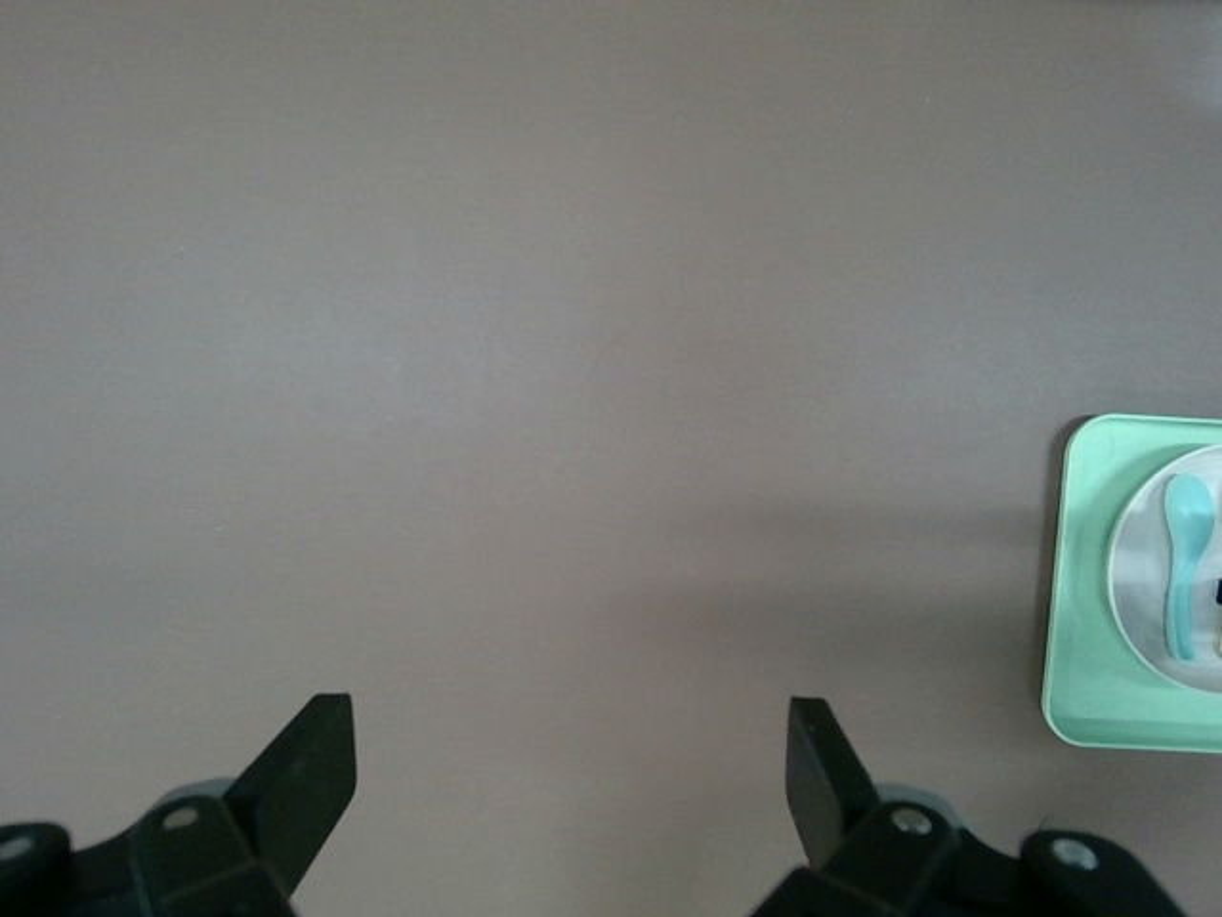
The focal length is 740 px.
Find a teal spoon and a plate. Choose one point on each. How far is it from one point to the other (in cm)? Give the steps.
Teal spoon: pixel (1190, 514), depth ≈ 57.1 cm
Plate: pixel (1138, 554), depth ≈ 57.8 cm
Offset across the image ≈ 4.7 cm
Depth offset = 57.8 − 57.1 = 0.7 cm
Distance = √(offset across the image² + depth offset²) = √(4.7² + 0.7²) = 4.8 cm
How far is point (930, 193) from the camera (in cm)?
57.3
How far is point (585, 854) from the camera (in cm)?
59.0
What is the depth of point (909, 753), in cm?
59.2
